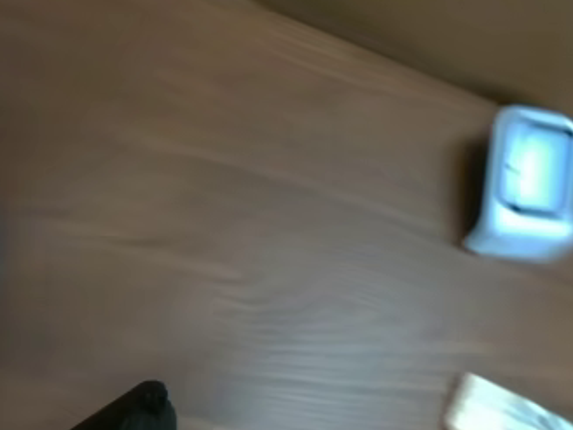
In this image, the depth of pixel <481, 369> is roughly 49.5 centimetres.
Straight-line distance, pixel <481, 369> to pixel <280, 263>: 20.6 centimetres.
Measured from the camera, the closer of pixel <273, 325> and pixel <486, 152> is pixel <273, 325>.
